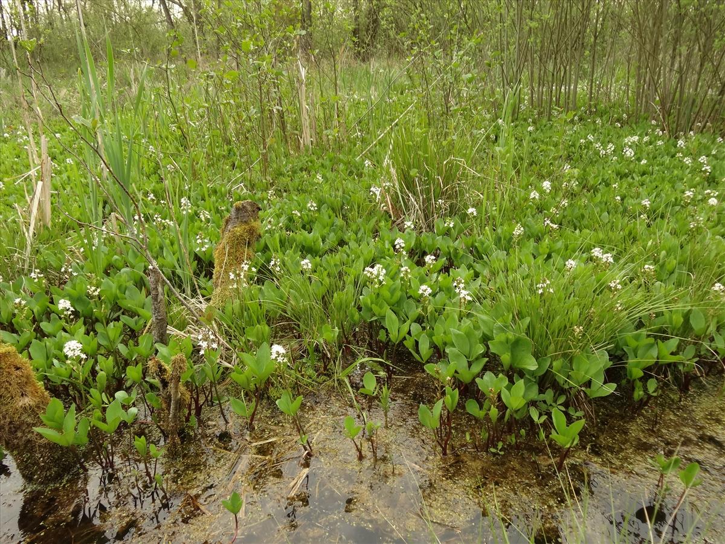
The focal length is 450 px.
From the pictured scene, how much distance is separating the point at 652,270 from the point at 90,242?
353 centimetres

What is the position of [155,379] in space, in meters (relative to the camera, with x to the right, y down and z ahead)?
(-0.94, 0.49, 2.05)

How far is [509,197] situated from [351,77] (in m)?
6.28

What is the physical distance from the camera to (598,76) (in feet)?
32.8

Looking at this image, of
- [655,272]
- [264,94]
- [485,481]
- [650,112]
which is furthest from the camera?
[650,112]

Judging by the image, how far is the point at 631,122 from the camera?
21.8ft

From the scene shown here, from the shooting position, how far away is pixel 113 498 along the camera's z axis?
174 cm

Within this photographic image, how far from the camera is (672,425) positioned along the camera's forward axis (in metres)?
2.00

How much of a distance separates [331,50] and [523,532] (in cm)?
536

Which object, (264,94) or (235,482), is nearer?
(235,482)

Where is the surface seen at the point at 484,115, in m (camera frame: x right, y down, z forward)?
(1.28, -1.65, 4.75)

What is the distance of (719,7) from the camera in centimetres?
516

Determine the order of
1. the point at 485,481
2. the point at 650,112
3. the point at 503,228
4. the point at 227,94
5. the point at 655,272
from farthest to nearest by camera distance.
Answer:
1. the point at 650,112
2. the point at 227,94
3. the point at 503,228
4. the point at 655,272
5. the point at 485,481

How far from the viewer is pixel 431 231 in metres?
3.82

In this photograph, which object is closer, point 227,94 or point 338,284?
point 338,284

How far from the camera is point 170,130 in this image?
589 centimetres

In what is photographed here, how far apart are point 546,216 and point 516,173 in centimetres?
115

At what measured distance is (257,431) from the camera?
2.06 metres

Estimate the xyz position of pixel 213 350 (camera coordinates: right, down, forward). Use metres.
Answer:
(-0.79, 0.42, 2.40)

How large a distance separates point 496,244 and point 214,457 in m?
2.36

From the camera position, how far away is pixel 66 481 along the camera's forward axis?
1.82 m

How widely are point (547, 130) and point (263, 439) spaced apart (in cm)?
576
